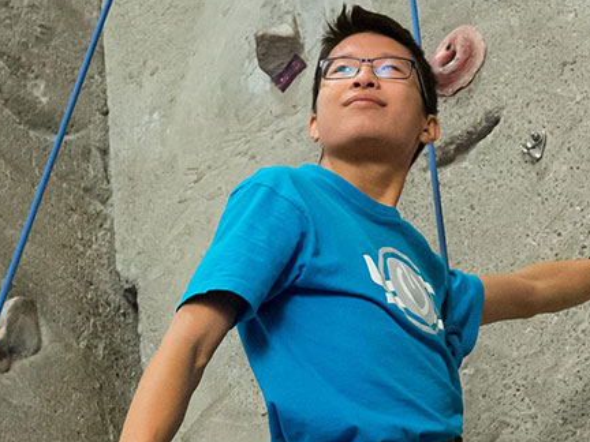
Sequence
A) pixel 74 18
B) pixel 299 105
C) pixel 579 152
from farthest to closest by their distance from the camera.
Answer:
pixel 74 18 > pixel 299 105 > pixel 579 152

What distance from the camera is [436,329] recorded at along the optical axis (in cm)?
115

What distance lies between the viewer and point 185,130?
2.05 meters

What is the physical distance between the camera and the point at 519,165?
160 centimetres

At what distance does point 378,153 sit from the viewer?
1217 millimetres

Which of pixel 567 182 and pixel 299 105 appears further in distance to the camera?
pixel 299 105

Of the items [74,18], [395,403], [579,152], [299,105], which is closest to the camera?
[395,403]

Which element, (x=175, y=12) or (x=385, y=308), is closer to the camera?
(x=385, y=308)

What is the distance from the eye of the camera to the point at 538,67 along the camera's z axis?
162 centimetres

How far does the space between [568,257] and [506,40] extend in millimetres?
310

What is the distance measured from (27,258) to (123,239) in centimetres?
19

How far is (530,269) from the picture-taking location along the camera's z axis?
1327 mm

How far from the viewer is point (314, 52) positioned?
1.91 metres

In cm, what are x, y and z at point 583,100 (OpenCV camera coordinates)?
(33, -14, 156)

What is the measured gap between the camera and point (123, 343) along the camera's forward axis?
79.2 inches

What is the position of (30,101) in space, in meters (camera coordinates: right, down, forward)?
(-0.39, -0.18, 2.08)

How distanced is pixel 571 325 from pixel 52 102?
3.13 feet

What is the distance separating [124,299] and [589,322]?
31.8 inches

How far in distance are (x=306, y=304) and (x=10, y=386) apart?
0.82 metres

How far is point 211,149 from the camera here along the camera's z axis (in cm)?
200

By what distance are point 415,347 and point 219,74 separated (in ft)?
3.28

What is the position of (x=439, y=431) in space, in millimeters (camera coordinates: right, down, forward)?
(113, 166, 1082)

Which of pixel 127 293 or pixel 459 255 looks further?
pixel 127 293
